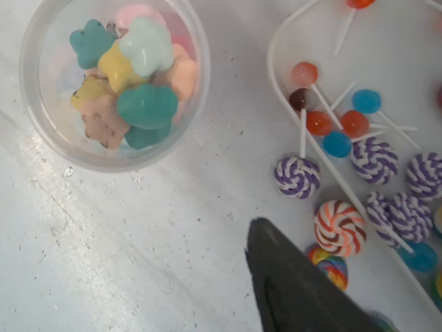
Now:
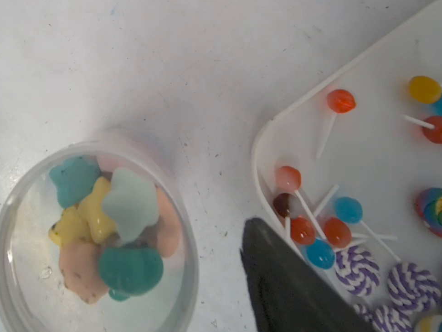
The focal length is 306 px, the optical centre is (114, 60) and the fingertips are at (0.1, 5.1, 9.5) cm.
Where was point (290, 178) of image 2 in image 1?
[307, 73]
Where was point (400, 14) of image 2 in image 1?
out of view
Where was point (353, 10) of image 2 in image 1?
out of view
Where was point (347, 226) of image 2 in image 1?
[365, 117]
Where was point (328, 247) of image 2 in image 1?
[345, 138]
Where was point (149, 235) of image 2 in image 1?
[163, 79]
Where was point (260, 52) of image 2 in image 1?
out of view
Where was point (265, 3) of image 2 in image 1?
out of view
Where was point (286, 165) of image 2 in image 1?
[303, 61]
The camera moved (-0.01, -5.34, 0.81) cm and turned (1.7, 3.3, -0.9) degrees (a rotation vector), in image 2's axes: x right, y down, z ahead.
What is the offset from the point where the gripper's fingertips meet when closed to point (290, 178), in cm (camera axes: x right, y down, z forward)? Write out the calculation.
Match in image 1: (307, 73)
Lens distortion: small, but non-square pixels can throw off triangulation
Estimated depth ≈ 19.1 cm
Right of the camera ≈ 11.1 cm
Down from the camera ≈ 6.9 cm
Offset = (right, down, depth) - fingertips = (11.1, 6.9, 19.1) - (0.1, 5.1, 9.5) = (11.0, 1.8, 9.6) cm
Between the fingers? no
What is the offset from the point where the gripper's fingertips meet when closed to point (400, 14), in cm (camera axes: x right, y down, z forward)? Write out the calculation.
Match in image 1: out of view, so can't triangulate
Estimated depth ≈ 20.6 cm
Right of the camera ≈ 19.3 cm
Down from the camera ≈ -2.9 cm
Offset = (right, down, depth) - fingertips = (19.3, -2.9, 20.6) - (0.1, 5.1, 9.5) = (19.2, -8.0, 11.1) cm
Between the fingers? no
